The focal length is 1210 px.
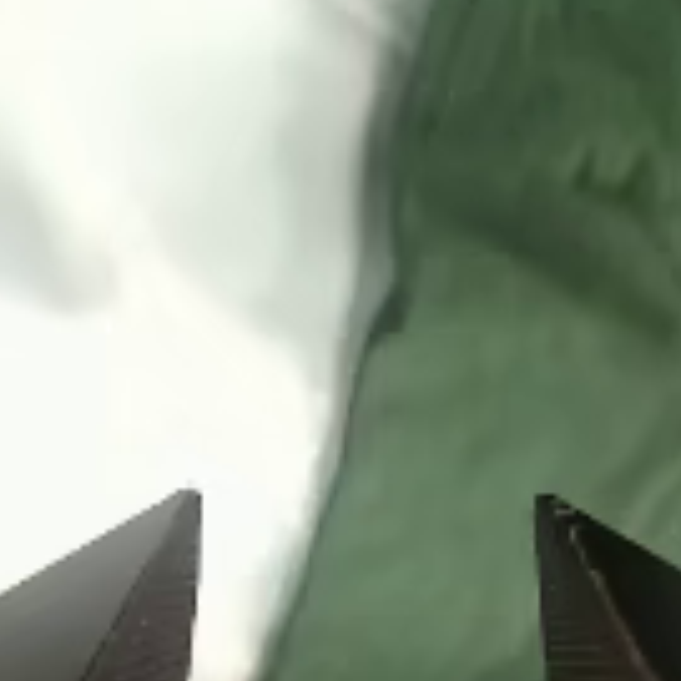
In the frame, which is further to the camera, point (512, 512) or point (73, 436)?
point (512, 512)

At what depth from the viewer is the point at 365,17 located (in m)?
0.162

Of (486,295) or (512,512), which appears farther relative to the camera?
(512,512)

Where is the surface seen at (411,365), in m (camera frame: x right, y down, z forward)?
(0.013, 0.005, 0.217)

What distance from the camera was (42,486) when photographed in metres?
0.189

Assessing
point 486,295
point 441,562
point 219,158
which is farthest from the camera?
point 441,562

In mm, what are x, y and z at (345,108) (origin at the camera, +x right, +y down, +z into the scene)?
(1, -33, 171)

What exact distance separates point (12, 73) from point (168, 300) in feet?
0.148

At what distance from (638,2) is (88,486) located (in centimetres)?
11.5

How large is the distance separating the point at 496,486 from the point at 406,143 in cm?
10.4

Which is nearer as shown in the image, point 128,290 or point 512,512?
point 128,290

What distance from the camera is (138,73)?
0.492 ft

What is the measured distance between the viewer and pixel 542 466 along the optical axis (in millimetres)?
267

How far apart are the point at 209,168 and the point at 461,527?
128 millimetres

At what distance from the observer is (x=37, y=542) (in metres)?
0.196

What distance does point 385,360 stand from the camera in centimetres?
21.3

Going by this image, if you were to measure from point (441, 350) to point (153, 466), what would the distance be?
0.183 ft

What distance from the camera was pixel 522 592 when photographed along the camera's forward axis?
303 millimetres

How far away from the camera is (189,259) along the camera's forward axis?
173 mm

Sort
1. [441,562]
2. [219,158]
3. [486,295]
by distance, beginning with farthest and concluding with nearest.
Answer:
[441,562] > [486,295] > [219,158]

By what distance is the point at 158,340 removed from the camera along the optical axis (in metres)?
0.181

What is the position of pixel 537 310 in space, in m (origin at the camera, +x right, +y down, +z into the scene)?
(0.037, -0.006, 0.226)

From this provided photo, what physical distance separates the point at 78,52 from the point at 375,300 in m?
0.074
